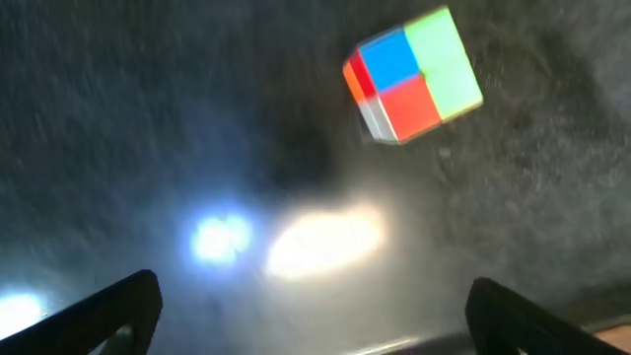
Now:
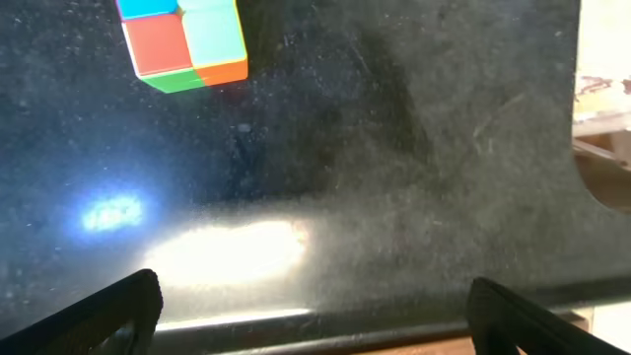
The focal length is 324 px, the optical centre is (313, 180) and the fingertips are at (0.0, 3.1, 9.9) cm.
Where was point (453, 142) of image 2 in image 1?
out of view
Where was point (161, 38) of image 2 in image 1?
[410, 101]
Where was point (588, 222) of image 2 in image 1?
out of view
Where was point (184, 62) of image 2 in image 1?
[432, 117]
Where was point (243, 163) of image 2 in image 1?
[449, 184]
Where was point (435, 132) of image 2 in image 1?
[628, 112]
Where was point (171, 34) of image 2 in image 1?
[418, 94]
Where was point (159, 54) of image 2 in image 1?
[410, 115]
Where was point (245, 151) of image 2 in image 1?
[450, 173]
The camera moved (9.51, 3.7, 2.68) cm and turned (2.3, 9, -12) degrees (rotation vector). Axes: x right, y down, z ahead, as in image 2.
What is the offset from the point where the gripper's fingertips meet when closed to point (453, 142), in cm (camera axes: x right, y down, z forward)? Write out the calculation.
Match in image 1: out of view, so can't triangulate
Depth ≈ 21.9 cm
Right of the camera = (x - centre x) · depth / focal length = (453 - 313) · 21.9 / 324 = 9.5 cm
Down from the camera = (y - centre y) · depth / focal length = (142 - 180) · 21.9 / 324 = -2.6 cm
From the fingertips = (right, down, depth) - fingertips = (9.5, -2.6, 21.9) - (0.0, 3.1, 9.9) = (9.5, -5.7, 12.0) cm
Between the fingers? no
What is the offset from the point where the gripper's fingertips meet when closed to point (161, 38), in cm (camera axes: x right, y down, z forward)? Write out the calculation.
Match in image 1: (410, 101)
Lens distortion: small
Without the rotation = (410, 101) rotated by (-2.3, -9, 12) degrees = (369, 133)
Shift in x = 369 - 161 = 208 px
Pixels from centre = 369 - 313 = 56 px
Depth = (focal length · move right - pixels from centre · move ahead) / shift = (324 · 9.51 - 56 · 2.68) / 208 = (3081.24 - 150.08) / 208 = 2931.16 / 208 = 14.1 cm
Right of the camera = (x - centre x) · depth / focal length = (161 - 313) · 14.1 / 324 = -6.6 cm
Down from the camera = (y - centre y) · depth / focal length = (38 - 180) · 14.1 / 324 = -6.2 cm
From the fingertips = (right, down, depth) - fingertips = (-6.6, -6.2, 14.1) - (0.0, 3.1, 9.9) = (-6.6, -9.3, 4.2) cm
Between the fingers? no
